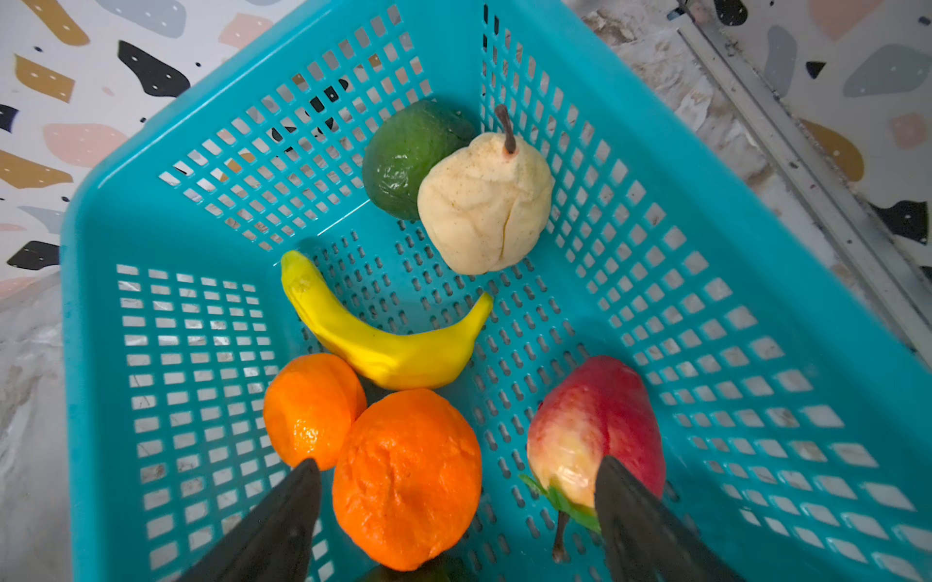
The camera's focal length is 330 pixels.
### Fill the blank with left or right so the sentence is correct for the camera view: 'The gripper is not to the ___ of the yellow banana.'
left

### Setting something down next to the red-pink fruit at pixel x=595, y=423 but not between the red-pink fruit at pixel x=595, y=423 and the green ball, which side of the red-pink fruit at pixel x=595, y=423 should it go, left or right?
right

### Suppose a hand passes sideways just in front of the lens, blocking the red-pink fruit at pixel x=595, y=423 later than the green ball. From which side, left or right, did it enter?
left

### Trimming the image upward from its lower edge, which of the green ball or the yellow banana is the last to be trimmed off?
the green ball

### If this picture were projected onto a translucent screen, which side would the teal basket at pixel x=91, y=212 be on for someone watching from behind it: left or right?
right

